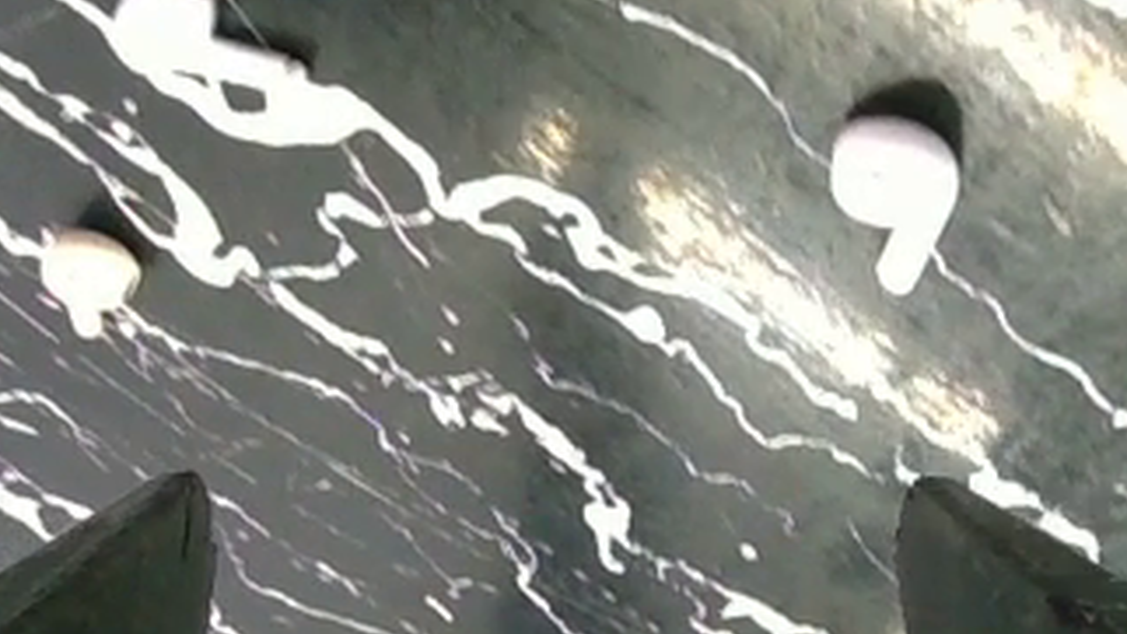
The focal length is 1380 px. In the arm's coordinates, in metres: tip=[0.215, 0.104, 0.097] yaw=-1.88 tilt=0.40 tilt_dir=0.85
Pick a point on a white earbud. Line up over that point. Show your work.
White earbud: pixel (894, 176)
Going straight down, the gripper lands at: (759, 106)
Gap right in the picture ≈ 0.023 m
Gap up in the picture ≈ -0.002 m
Picture right, in the arm's axes = (cos(yaw), sin(yaw)) = (cos(-1.88), sin(-1.88)) = (-0.304, -0.953)
Picture up, in the arm's axes = (-sin(yaw), cos(yaw)) = (0.953, -0.304)
Move = gap right · picture right + gap up · picture up = 0.023 · (-0.304, -0.953) + (-0.002) · (0.953, -0.304) = (-0.009, -0.021) m
Goal = tip + move = (0.215, 0.104) + (-0.009, -0.021) = (0.206, 0.083) m
Distance to move = √((-0.009)² + (-0.021)²) = 0.023 m
Already lined up (within 0.02 m)? 0.023 ≥ 0.02, so no
